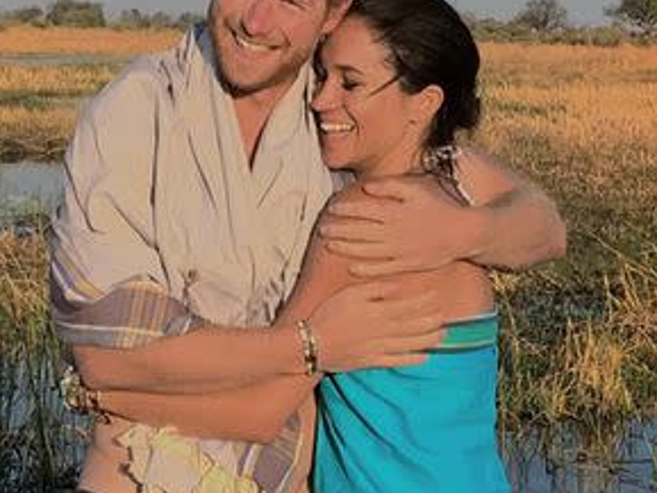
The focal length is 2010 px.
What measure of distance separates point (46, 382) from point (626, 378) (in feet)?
9.29

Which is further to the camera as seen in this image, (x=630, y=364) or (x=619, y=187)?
(x=619, y=187)

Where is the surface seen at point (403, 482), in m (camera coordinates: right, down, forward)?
(0.10, 0.32, 2.71)

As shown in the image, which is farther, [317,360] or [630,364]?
[630,364]

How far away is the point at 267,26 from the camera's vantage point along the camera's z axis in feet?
8.88

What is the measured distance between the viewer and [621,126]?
23.4 m

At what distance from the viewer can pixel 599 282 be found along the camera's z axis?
12506 millimetres

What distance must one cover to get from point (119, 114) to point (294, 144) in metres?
0.26

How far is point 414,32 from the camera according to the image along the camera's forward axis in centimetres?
274

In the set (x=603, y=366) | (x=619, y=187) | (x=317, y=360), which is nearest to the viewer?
(x=317, y=360)

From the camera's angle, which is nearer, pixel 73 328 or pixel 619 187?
pixel 73 328

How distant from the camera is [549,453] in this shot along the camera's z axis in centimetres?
877

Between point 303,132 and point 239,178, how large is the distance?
14cm

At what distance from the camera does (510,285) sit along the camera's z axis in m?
12.0

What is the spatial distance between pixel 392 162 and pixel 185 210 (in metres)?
0.32

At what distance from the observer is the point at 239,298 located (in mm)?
2780

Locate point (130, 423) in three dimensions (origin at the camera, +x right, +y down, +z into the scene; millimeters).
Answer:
(-273, 244, 2769)

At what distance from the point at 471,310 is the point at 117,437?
0.52 m

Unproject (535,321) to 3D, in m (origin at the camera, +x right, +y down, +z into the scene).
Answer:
(1.16, 0.42, 11.23)

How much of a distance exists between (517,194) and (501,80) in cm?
3219

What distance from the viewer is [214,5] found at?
2.75 metres

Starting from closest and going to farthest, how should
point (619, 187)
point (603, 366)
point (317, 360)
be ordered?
point (317, 360), point (603, 366), point (619, 187)

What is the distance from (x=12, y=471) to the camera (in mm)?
7933
